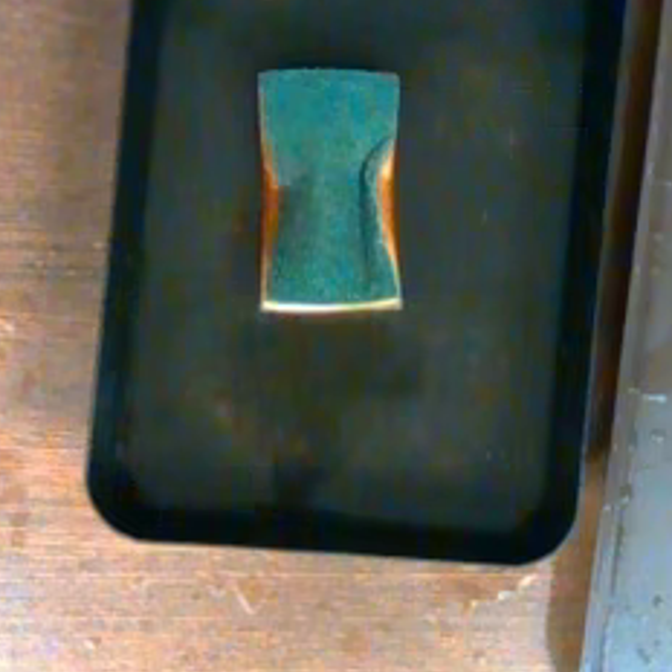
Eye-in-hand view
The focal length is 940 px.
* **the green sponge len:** 94 mm
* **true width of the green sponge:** 49 mm
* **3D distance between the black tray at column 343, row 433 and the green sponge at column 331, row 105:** 135 mm
